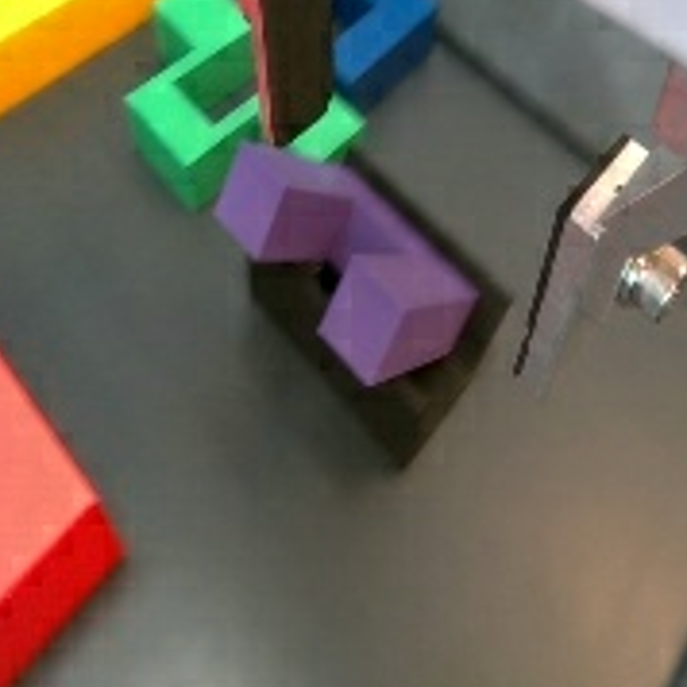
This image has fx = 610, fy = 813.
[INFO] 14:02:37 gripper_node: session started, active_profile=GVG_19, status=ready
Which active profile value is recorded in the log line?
The active profile is GVG_19.
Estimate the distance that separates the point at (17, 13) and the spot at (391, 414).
about 12.2in
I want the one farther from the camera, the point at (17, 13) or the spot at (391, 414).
the point at (17, 13)
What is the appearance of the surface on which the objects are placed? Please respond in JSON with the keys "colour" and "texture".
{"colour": "dark grey", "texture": "smooth"}
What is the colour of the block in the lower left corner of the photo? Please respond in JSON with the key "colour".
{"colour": "red"}
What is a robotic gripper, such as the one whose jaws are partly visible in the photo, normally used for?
It is normally used for grasping, holding and moving objects.
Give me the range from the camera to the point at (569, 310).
about 4.4in
